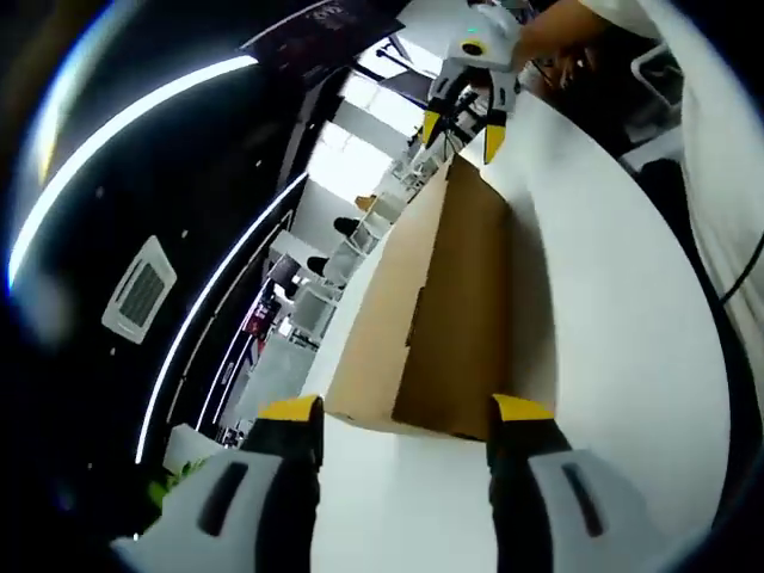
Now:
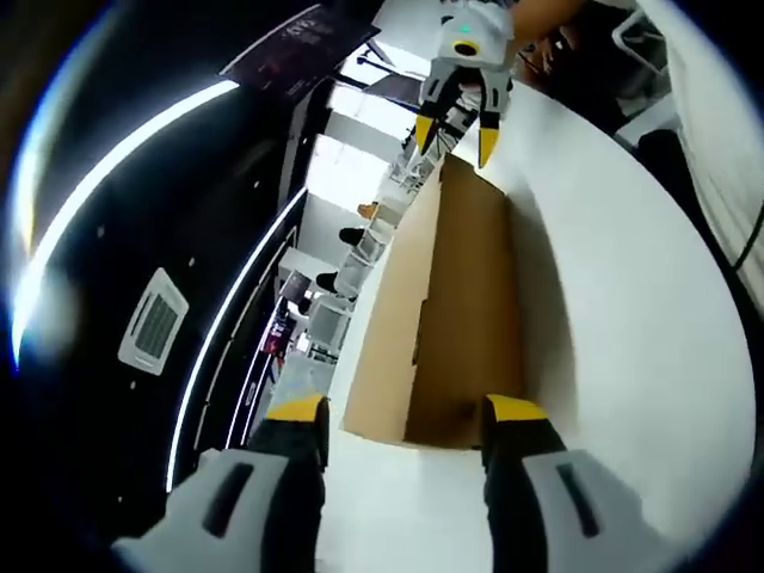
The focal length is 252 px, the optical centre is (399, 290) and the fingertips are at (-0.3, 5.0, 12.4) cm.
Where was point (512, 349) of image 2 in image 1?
[499, 345]
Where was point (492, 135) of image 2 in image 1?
[498, 133]
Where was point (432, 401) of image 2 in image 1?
[419, 391]
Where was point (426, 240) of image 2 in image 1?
[426, 233]
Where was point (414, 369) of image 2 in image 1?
[406, 353]
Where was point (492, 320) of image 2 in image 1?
[482, 316]
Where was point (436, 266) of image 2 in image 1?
[434, 258]
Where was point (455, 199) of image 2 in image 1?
[459, 198]
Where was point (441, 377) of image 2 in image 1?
[430, 370]
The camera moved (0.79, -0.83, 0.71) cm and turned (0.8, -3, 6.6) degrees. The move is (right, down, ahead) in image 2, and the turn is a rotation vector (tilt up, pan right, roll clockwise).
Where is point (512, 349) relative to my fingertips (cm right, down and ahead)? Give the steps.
Match in image 1: (499, 345)
Lens distortion: too large to triangulate
Depth ≈ 17.6 cm
Right of the camera ≈ 8.7 cm
Down from the camera ≈ 4.5 cm
From the fingertips = (right, down, depth) - fingertips = (8.7, 4.5, 17.6) - (-0.3, 5.0, 12.4) = (9.0, -0.5, 5.2) cm
Would the fingertips close on that exact spot? no
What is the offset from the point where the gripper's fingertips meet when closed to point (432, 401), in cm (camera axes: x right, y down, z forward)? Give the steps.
Match in image 1: (419, 391)
Lens distortion: too large to triangulate
Depth ≈ 12.4 cm
Right of the camera ≈ 1.8 cm
Down from the camera ≈ 5.9 cm
From the fingertips = (right, down, depth) - fingertips = (1.8, 5.9, 12.4) - (-0.3, 5.0, 12.4) = (2.1, 0.9, 0.0) cm
Would the fingertips close on that exact spot? maybe
